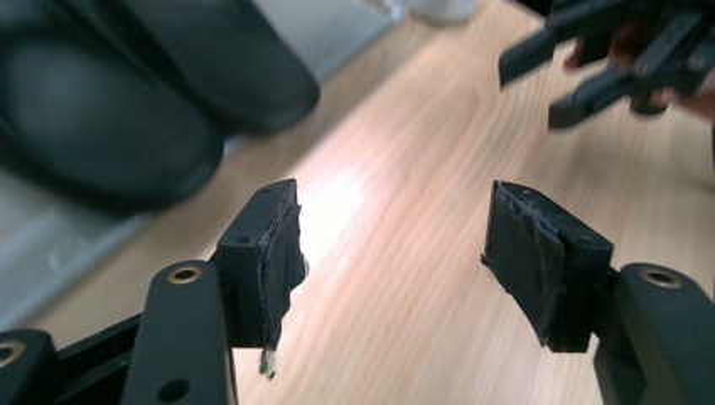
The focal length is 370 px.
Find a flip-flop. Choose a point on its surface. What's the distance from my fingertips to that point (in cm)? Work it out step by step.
Where the fingertips would meet: pixel (390, 209), depth ≈ 11.2 cm
Flip-flop: pixel (105, 132), depth ≈ 20.8 cm
Ahead = object depth - fingertip depth = 20.8 - 11.2 = 9.6 cm
Right of the fingertips ≈ -15.4 cm
Down from the fingertips ≈ -4.2 cm
Distance = sqrt(ahead^2 + right^2 + down^2) = sqrt(9.6^2 + (-15.4)^2 + (-4.2)^2) = 18.6 cm
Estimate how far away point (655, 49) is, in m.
0.190
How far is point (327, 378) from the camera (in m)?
0.202
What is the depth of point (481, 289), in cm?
25.1
